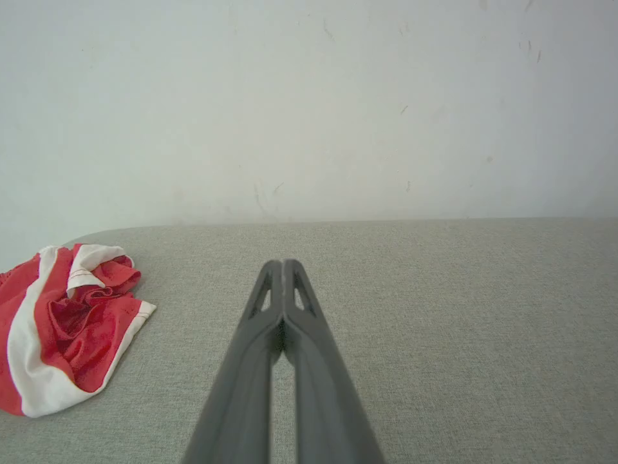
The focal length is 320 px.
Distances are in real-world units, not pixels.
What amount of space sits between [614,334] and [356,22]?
446 mm

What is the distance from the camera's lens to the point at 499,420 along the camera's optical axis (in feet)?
0.67

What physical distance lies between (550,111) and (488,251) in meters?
0.29

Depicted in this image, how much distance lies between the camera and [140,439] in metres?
0.20

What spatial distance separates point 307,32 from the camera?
435 millimetres

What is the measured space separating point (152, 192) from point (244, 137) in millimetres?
206

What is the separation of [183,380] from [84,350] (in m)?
0.09

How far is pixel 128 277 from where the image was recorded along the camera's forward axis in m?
0.31

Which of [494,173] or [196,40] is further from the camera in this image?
[494,173]

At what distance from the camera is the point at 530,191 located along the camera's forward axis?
57.0cm

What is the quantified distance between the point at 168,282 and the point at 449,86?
1.532ft

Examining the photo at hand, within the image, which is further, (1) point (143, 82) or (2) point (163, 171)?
(2) point (163, 171)

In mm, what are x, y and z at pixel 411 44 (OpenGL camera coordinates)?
(139, 257, -444)

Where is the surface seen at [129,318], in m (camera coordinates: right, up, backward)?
(-0.164, -0.078, -0.274)

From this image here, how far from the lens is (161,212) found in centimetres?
58.8

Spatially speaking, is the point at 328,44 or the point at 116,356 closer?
the point at 116,356

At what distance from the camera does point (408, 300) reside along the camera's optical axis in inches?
11.76

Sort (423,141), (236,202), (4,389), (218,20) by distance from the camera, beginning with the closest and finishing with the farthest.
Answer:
(4,389), (218,20), (423,141), (236,202)

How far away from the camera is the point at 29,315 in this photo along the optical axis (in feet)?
0.76

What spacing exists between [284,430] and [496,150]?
0.53 metres

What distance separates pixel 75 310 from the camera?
0.27m

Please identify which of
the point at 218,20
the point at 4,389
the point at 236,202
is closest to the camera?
the point at 4,389

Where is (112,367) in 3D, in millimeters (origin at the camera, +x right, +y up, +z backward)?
(-158, -109, -239)
